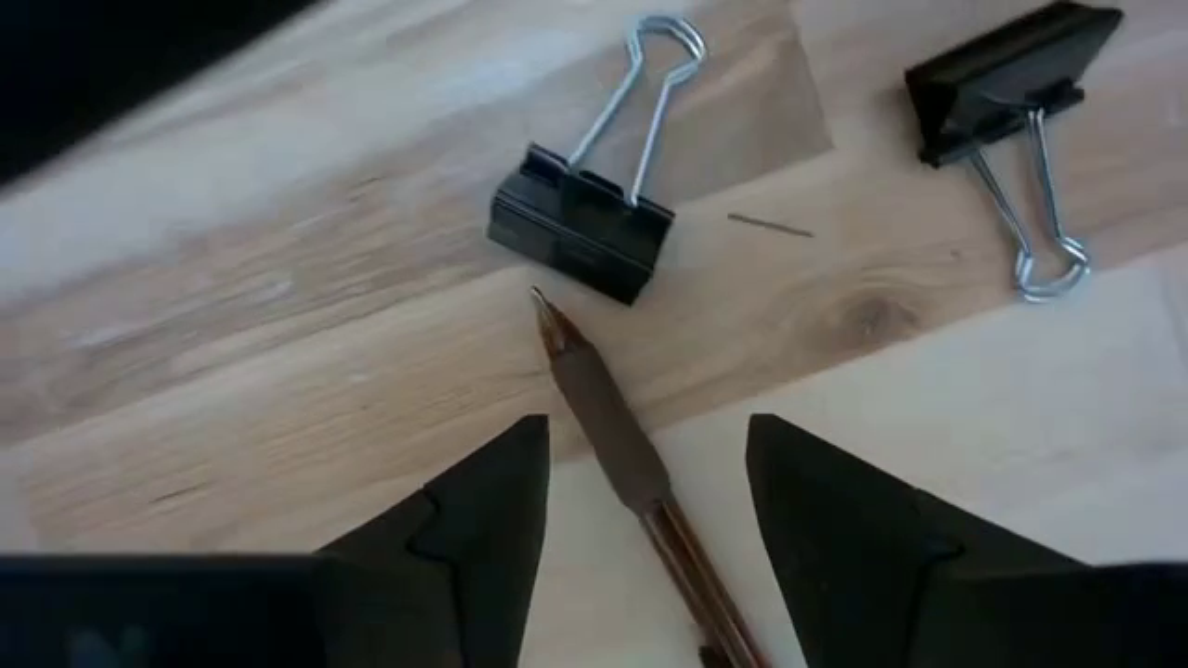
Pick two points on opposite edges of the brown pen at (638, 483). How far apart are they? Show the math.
True size ≈ 1.2 cm
Edges: (616, 496), (665, 470)
Size in the image = √((665 - 616)² + (496 - 470)²) = 55 px
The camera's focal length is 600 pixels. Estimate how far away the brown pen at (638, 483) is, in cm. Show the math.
Depth = focal length · true size / size in the image = 600 · 1.2 / 55 = 13.1 cm
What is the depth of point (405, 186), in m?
0.122
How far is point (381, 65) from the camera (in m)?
0.120
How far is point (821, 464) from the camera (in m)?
0.083
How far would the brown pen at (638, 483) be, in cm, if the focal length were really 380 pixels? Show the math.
Depth = focal length · true size / size in the image = 380 · 1.2 / 55 = 8.3 cm
